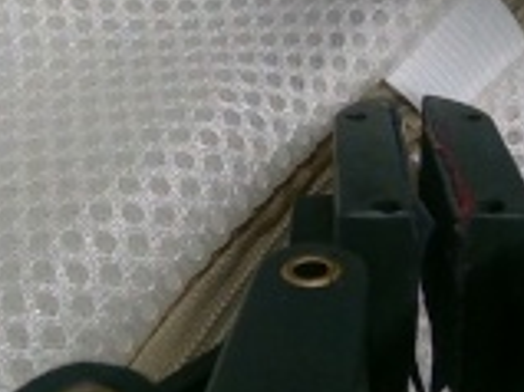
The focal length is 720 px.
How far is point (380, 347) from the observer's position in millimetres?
82

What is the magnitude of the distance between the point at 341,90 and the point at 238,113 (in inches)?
0.81

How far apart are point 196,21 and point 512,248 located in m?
0.07

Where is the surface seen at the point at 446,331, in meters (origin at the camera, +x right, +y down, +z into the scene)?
(0.022, 0.016, 0.085)

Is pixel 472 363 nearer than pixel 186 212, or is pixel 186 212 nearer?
pixel 472 363

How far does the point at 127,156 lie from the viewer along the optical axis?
11.2 cm

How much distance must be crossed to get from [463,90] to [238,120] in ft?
0.12

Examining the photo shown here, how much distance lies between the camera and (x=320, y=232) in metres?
0.09

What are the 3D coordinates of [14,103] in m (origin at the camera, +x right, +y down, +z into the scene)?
(-0.038, -0.015, 0.116)

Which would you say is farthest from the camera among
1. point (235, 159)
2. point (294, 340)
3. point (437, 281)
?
point (235, 159)

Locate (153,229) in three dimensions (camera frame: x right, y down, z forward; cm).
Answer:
(-1.6, 0.5, 10.9)

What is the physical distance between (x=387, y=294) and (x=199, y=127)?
47 mm

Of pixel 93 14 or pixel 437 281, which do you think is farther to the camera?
pixel 93 14

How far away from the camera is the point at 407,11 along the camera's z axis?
4.81 inches

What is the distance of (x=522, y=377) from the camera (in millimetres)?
78

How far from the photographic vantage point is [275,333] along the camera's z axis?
0.07 metres

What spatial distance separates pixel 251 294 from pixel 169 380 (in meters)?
0.01

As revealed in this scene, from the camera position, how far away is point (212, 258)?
0.10 m

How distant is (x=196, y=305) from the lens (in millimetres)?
96

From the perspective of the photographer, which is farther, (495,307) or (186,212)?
(186,212)

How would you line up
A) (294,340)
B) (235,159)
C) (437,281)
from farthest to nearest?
(235,159)
(437,281)
(294,340)

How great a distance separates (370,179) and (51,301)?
0.05 m

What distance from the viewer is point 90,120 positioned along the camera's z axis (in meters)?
0.12
